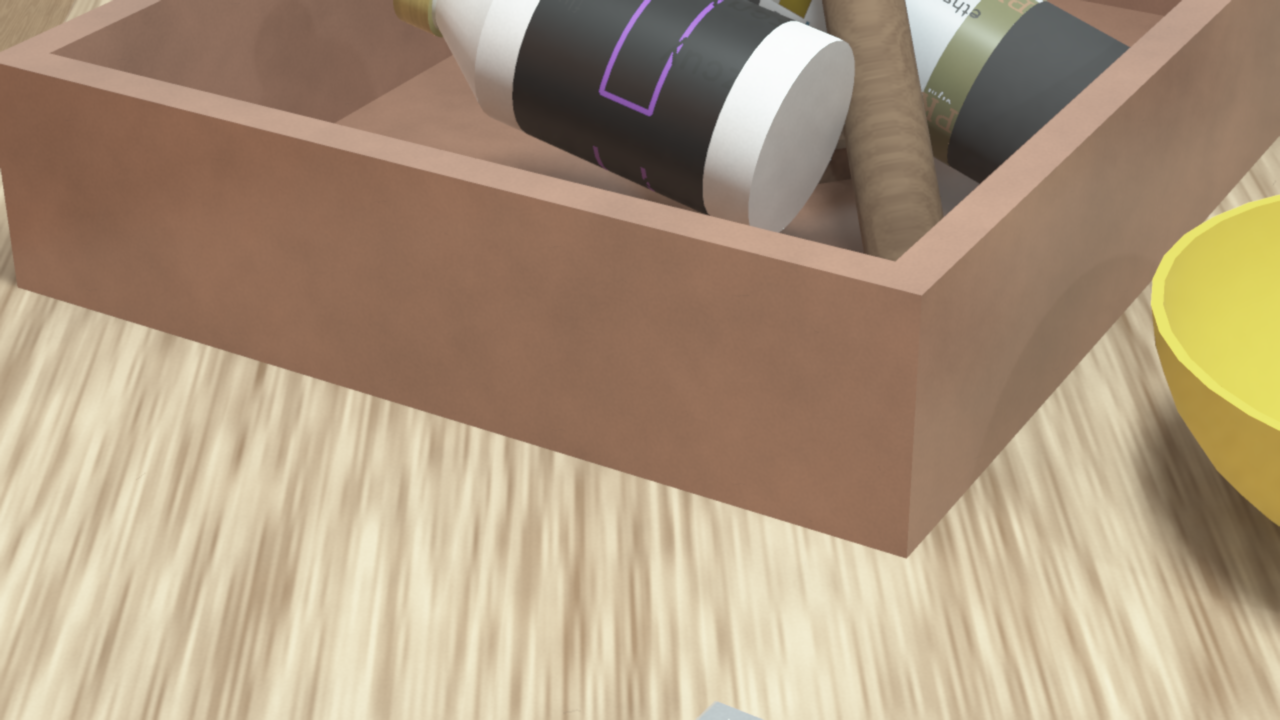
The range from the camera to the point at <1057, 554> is 0.619 meters.
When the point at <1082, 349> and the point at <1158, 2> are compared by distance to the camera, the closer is the point at <1082, 349>.
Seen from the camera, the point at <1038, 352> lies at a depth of 0.671 meters.
